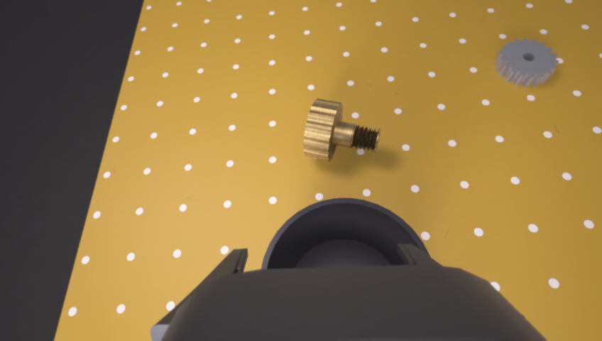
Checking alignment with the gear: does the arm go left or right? Right, judging by the image.
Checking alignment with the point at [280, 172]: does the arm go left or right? Left, judging by the image.
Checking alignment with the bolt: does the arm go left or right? Right, judging by the image.
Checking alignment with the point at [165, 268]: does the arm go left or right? Left, judging by the image.
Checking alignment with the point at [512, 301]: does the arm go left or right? Right, judging by the image.
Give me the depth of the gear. I'd say 11 inches.
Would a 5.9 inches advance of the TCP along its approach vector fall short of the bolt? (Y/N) N
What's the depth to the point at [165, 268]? 10 inches.
